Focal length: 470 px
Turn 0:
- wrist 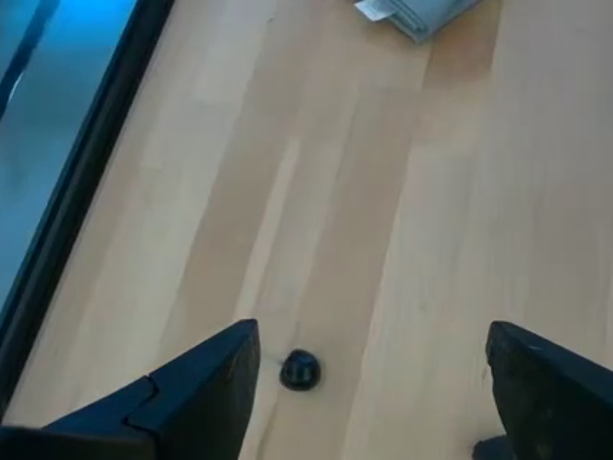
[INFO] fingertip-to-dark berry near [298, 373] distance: 187mm.
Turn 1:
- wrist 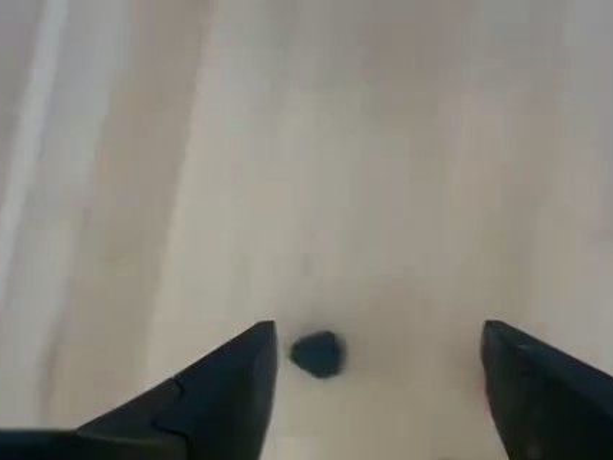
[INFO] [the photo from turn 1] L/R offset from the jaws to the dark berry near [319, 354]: 14mm to the left.
